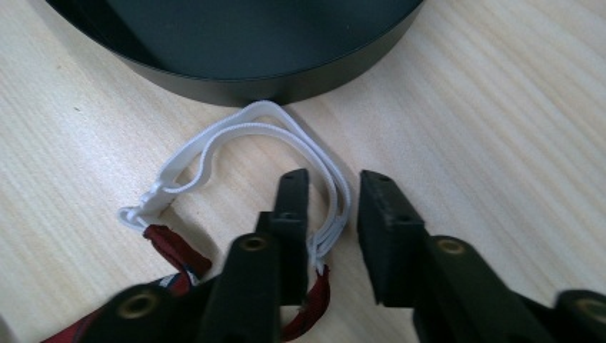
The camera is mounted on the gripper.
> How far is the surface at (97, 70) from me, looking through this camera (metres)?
About 0.120 metres
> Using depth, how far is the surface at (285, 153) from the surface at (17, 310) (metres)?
About 0.113 metres
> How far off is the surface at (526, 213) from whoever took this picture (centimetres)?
About 11.9 centimetres
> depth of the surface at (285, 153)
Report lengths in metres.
About 0.119 metres
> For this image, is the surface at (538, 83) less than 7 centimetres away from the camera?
No
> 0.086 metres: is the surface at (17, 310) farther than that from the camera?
Yes
